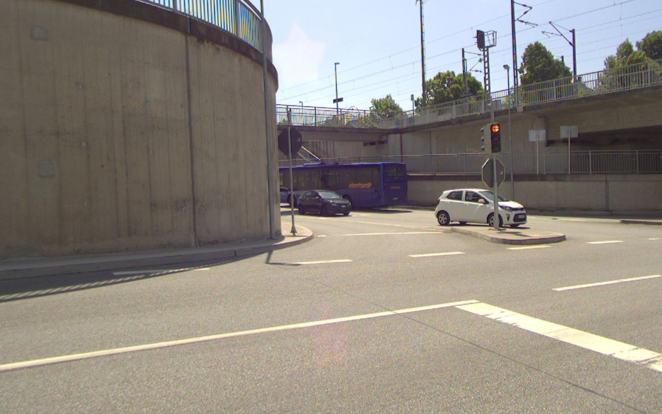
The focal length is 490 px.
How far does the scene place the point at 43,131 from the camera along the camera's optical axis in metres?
8.43

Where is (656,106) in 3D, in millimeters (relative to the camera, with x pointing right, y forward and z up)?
(17504, 26215, 5196)

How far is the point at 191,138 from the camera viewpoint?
35.8 ft

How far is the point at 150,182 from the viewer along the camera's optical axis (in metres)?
10.0

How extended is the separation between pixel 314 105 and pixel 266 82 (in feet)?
63.2

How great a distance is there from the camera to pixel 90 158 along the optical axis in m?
9.03

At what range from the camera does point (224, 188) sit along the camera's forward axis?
39.6 ft

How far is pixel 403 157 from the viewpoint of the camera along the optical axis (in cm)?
3796

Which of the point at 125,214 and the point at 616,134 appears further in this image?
the point at 616,134

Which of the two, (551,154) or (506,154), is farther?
(506,154)

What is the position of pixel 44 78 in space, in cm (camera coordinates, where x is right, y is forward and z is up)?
(-497, 844, 215)

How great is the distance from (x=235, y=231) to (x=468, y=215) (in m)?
10.7

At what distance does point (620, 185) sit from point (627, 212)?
2947 mm

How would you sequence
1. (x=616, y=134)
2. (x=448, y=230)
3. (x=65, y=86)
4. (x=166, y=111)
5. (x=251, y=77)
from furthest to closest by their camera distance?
1. (x=616, y=134)
2. (x=448, y=230)
3. (x=251, y=77)
4. (x=166, y=111)
5. (x=65, y=86)

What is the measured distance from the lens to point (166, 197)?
408 inches

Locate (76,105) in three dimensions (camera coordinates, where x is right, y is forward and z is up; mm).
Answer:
(-4604, 8816, 1766)

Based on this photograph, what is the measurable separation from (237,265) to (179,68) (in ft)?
15.9

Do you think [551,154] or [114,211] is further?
[551,154]

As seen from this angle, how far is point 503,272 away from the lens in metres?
8.21

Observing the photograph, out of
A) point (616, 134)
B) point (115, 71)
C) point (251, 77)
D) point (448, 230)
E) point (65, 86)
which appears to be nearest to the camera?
point (65, 86)

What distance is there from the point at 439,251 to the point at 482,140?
6.68 m

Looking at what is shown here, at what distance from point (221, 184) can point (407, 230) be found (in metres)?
6.53

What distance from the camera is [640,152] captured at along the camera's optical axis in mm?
33434
